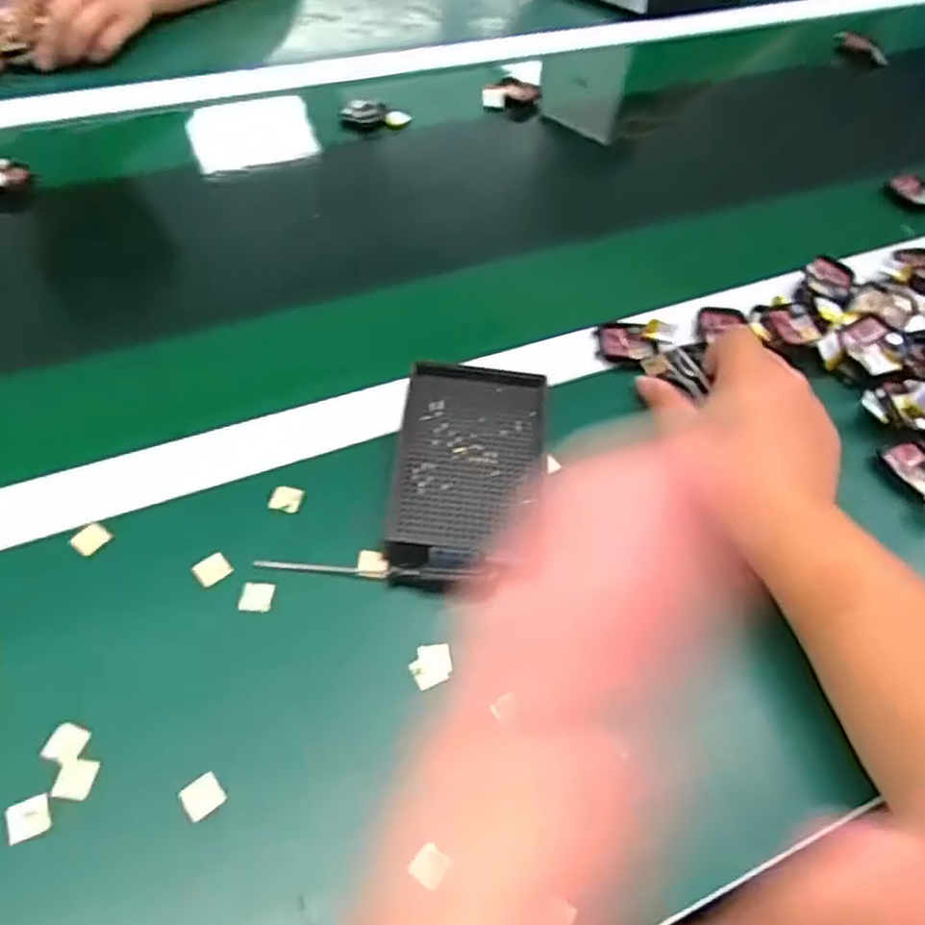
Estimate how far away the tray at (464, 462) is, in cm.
45.4
